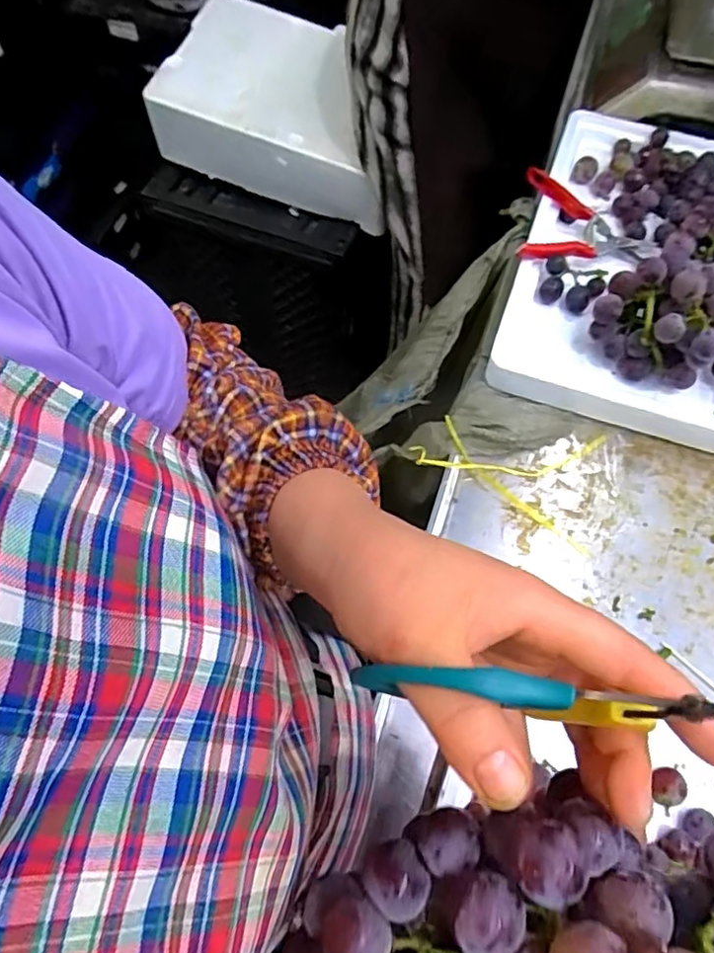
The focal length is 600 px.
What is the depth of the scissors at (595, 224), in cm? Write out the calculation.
Edge pixels: (527, 170), (651, 257)
Real size across the view ≈ 17.6 cm
Size in pixels = √((651 − 527)² + (257 − 170)²) = 151 px
Distance from the camera = focal length × real size / size in pixels = 600 × 17.6 / 151 = 69.9 cm
